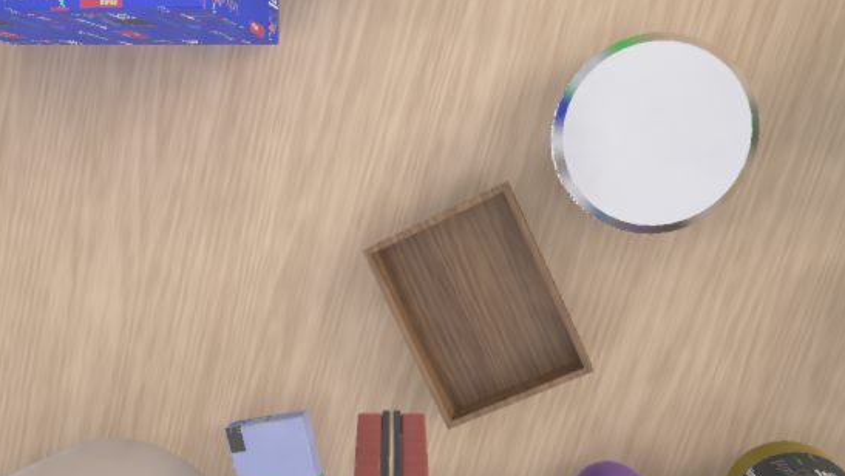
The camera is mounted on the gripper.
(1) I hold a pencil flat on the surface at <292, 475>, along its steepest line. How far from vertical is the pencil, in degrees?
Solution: 90
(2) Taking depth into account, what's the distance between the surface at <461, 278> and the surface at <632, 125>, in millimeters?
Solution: 109
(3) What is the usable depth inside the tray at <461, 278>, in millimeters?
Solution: 18
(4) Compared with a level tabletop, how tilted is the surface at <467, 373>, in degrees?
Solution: 0
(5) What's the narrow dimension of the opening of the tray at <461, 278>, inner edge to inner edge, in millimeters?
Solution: 70
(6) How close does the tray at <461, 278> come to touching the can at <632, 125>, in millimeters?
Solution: 22
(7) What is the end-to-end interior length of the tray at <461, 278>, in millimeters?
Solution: 92
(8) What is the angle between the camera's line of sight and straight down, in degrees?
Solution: 10
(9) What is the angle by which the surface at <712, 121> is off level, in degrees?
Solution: 0
